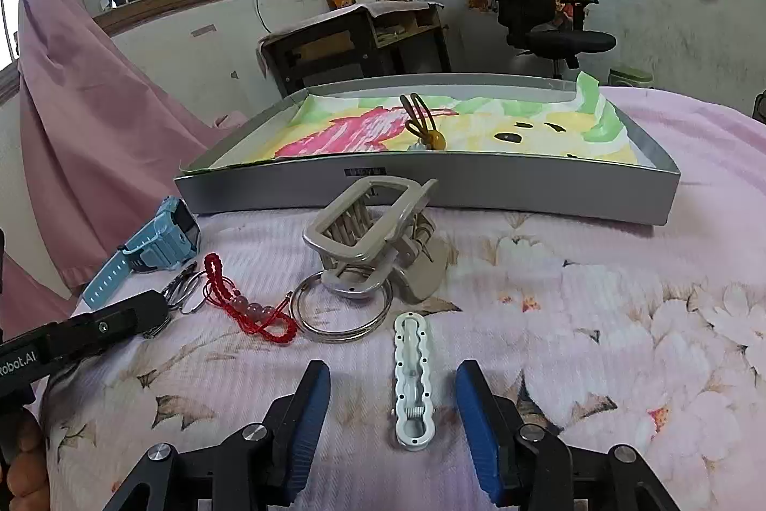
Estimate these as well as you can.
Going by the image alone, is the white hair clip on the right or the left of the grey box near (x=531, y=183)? left
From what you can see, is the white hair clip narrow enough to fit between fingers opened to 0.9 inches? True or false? True.
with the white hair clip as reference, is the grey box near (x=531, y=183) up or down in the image up
